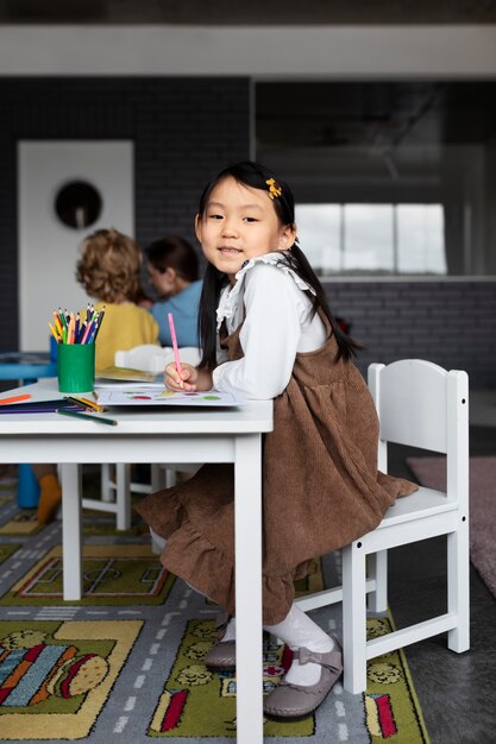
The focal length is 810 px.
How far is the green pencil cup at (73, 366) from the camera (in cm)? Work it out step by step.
Edge pixels: (75, 344), (75, 394)
True size ≈ 9.4 cm
Size in pixels = 394 - 344 = 50 px
Depth = focal length * true size / size in pixels = 810 * 9.4 / 50 = 152.3 cm
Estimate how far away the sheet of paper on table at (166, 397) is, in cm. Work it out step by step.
Edge pixels: (96, 396), (236, 396)
True size ≈ 20.7 cm
Size in pixels = 236 - 96 = 140 px
Depth = focal length * true size / size in pixels = 810 * 20.7 / 140 = 119.8 cm
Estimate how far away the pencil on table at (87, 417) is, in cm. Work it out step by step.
Edge pixels: (57, 410), (117, 422)
True size ≈ 8.4 cm
Size in pixels = sqrt((117 - 57)^2 + (422 - 410)^2) = 61 px
Depth = focal length * true size / size in pixels = 810 * 8.4 / 61 = 111.5 cm
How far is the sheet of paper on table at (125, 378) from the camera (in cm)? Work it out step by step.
Edge pixels: (95, 377), (163, 377)
True size ≈ 14.8 cm
Size in pixels = 163 - 95 = 68 px
Depth = focal length * true size / size in pixels = 810 * 14.8 / 68 = 176.3 cm
